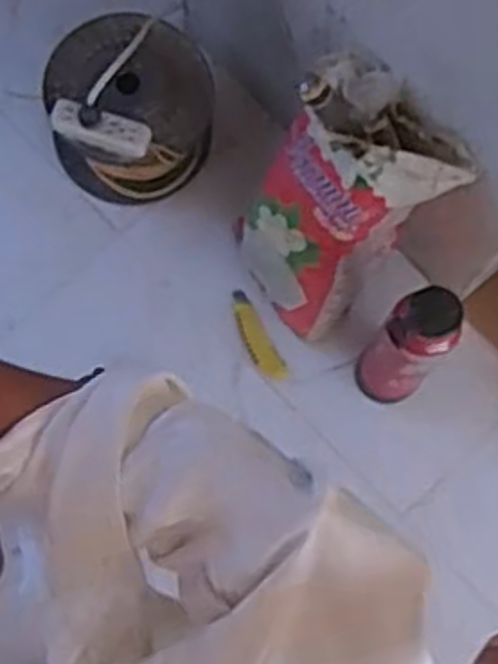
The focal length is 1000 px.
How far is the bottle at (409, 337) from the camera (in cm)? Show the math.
Edge pixels: (452, 291), (363, 394)
Actual size: about 17.8 cm
Size in the image = sqrt((452 - 363)^2 + (394 - 291)^2) = 136 px
Depth = focal length * actual size / size in the image = 1000 * 17.8 / 136 = 130.9 cm
